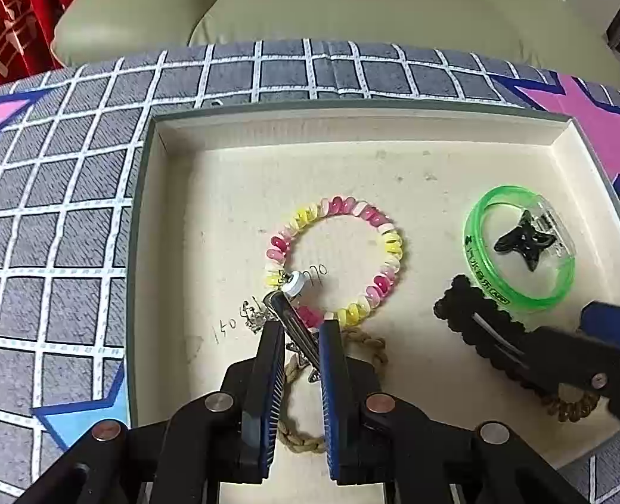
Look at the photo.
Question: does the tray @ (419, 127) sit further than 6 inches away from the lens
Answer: Yes.

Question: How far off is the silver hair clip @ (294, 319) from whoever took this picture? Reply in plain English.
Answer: The camera is separated from the silver hair clip @ (294, 319) by 6.0 inches.

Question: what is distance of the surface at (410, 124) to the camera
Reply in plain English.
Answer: The z-distance from the camera to the surface at (410, 124) is 8.3 inches.

